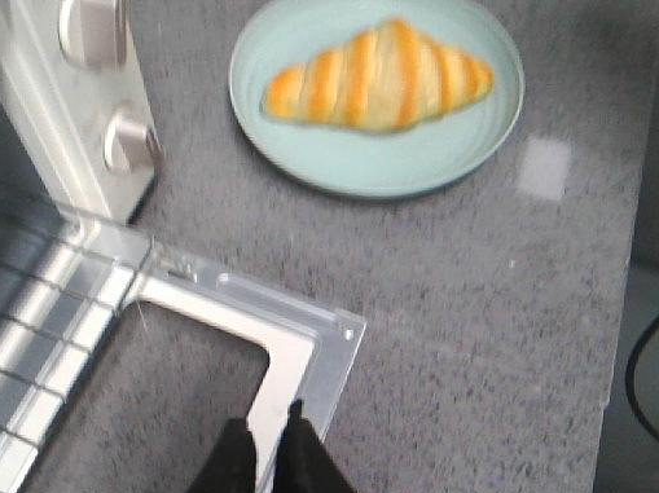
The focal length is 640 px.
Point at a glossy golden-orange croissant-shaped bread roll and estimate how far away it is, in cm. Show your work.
Location: (391, 78)
Edges: (287, 119), (459, 49)
Apparent size = √((459 − 287)² + (119 − 49)²) = 186 px
Real size ≈ 12.5 cm
Depth = focal length × real size ÷ apparent size = 640 × 12.5 ÷ 186 = 43.0 cm
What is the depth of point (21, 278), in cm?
35.4
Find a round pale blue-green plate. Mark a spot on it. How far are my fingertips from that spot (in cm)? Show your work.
Where the fingertips would meet: pixel (265, 466), depth ≈ 11.6 cm
Round pale blue-green plate: pixel (339, 161), depth ≈ 43.5 cm
Forward = object depth − fingertip depth = 43.5 − 11.6 = 31.9 cm
Right of the fingertips ≈ 5.0 cm
Down from the fingertips ≈ -11.7 cm
Total distance = √(forward² + right² + down²) = √(31.9² + 5.0² + (-11.7)²) = 34.3 cm
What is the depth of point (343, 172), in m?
0.429
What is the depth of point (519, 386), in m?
0.358
